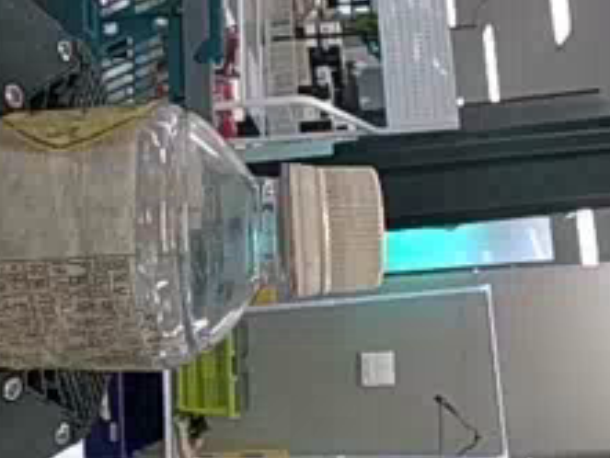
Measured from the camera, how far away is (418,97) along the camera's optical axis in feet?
5.41

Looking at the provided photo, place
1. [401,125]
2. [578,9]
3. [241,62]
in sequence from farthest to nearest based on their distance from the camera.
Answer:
[578,9] > [401,125] > [241,62]

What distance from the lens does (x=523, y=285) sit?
222.8cm

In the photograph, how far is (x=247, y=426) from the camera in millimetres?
2306

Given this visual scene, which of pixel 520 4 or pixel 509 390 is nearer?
pixel 509 390

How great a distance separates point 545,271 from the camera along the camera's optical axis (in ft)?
7.30

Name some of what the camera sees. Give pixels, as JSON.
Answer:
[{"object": "clear bottle", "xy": [111, 233]}]

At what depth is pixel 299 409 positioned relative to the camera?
2283mm

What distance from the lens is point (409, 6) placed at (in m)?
1.69

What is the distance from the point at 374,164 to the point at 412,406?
42.45 inches

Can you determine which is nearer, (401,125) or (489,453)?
(401,125)

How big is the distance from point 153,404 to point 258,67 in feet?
4.01

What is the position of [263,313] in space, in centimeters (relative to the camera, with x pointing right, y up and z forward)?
(-16.0, -33.2, 236.8)

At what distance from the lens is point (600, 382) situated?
215.5 cm

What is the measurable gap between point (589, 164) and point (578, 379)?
3.171 feet

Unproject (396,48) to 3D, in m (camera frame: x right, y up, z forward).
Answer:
(0.257, 0.507, 1.678)

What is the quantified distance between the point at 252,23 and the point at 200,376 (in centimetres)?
114.6

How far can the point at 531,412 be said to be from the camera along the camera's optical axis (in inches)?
85.70
